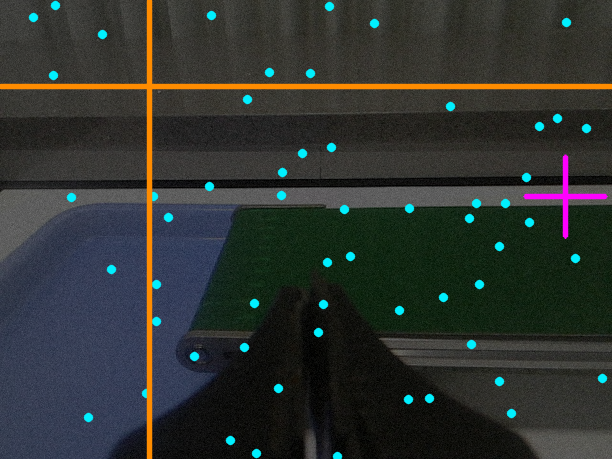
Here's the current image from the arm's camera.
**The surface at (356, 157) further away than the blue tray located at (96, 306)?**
Yes.

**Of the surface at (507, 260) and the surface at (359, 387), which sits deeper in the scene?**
The surface at (507, 260).

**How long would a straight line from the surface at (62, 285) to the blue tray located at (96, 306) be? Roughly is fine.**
52 mm.

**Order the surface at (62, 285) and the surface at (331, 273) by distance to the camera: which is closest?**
The surface at (331, 273).

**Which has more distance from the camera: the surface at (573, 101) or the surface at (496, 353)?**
The surface at (573, 101).

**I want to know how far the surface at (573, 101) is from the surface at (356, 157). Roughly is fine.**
253 mm.

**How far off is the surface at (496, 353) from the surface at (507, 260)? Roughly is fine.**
83 mm.

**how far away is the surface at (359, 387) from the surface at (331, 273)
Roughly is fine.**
245 mm.

